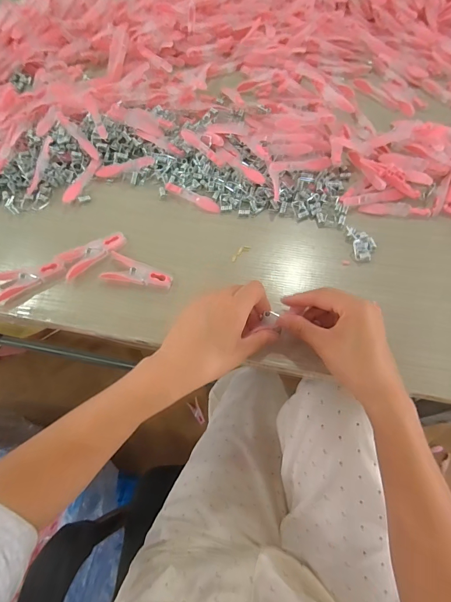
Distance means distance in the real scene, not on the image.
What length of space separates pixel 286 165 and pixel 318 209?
2.67 inches

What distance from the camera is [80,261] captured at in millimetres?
390

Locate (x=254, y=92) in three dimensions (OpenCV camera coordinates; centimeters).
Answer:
(4.4, -31.6, 52.0)

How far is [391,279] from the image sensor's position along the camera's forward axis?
37.0 cm

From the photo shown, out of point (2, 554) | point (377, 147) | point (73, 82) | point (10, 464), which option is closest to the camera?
point (2, 554)

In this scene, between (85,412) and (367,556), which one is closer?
(85,412)

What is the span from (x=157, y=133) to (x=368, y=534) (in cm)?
53.1

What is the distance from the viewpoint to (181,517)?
18.28 inches

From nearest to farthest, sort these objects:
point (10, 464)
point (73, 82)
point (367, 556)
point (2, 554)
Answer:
point (2, 554)
point (10, 464)
point (367, 556)
point (73, 82)

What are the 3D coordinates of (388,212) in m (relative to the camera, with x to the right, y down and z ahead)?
(0.191, -0.103, 0.401)

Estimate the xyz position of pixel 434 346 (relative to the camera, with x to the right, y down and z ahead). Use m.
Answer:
(0.207, 0.045, 0.339)

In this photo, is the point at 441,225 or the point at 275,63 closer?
the point at 441,225

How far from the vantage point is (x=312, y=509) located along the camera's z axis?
1.236ft

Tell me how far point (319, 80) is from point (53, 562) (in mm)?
689

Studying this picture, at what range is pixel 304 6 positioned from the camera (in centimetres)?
54.1

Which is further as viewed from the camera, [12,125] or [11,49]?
[11,49]

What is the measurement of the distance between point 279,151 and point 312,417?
328mm

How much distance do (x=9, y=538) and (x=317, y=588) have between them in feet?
1.025

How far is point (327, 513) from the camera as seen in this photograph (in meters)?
0.362

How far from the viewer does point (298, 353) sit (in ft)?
1.121

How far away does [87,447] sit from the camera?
10.92 inches

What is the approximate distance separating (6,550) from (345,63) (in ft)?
2.259

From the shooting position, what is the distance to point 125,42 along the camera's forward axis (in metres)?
0.537
